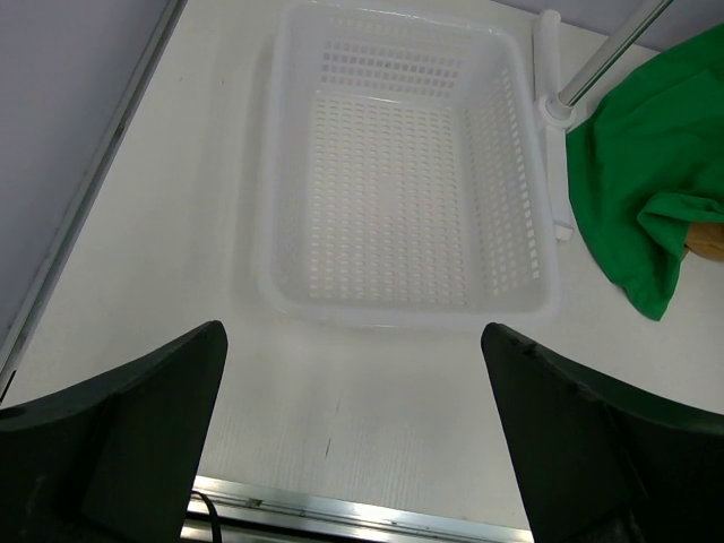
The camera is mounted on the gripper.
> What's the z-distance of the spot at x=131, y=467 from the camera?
8.7 centimetres
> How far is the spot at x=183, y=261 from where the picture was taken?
43.9 centimetres
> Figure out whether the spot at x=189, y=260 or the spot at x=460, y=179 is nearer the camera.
the spot at x=189, y=260
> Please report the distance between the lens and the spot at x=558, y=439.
9.5 centimetres
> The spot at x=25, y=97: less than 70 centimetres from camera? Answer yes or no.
yes
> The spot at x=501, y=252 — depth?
45.2 centimetres
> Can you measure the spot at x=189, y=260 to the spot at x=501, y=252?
31.6 centimetres
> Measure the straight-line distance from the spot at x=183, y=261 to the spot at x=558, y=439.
41.2 centimetres
